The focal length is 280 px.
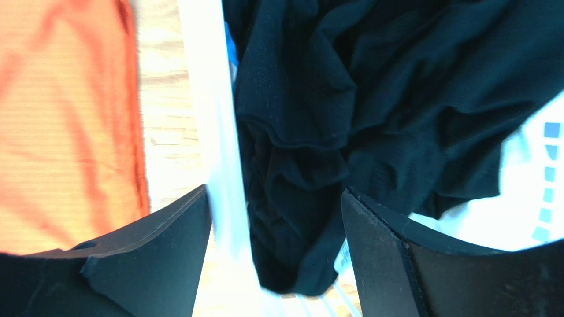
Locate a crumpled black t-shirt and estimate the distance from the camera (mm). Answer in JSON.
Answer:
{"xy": [371, 119], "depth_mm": 148}

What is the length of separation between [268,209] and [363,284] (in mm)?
75

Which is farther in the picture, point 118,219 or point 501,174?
point 118,219

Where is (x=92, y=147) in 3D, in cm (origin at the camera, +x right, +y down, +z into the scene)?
(-16.6, -0.9, 25.2)

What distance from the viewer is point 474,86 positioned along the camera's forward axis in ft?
0.380

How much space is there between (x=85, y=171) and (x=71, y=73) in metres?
0.086

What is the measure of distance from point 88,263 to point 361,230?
92mm

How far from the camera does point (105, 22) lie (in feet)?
0.781

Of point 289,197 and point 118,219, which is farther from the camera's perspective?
point 118,219

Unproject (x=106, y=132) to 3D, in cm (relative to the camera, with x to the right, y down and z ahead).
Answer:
(-15.4, -2.2, 25.3)

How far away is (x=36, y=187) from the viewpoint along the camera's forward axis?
248 mm

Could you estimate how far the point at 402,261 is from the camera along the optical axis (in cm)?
7.6

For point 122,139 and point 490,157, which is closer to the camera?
point 490,157

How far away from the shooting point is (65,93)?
0.789 feet

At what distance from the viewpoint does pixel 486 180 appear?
0.570 ft

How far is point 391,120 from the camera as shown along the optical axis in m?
0.147

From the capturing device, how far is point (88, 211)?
10.27 inches

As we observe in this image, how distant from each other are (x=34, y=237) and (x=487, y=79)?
1.155 ft
